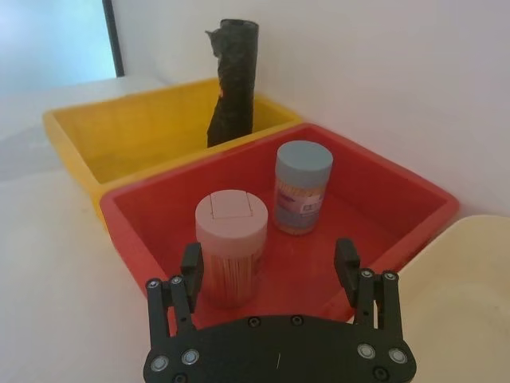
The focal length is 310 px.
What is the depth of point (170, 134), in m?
0.435
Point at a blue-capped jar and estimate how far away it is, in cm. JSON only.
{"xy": [304, 161], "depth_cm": 26.5}
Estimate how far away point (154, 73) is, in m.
0.659
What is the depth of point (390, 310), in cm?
13.6
